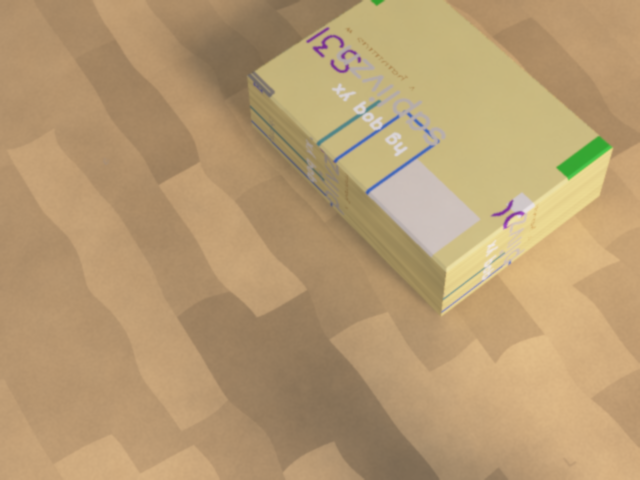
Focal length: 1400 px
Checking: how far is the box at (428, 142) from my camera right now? 16.2 inches
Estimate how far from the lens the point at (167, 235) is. 16.9 inches
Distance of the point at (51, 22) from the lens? 18.6 inches
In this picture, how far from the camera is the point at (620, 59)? 18.1 inches
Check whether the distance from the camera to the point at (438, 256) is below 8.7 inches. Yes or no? No
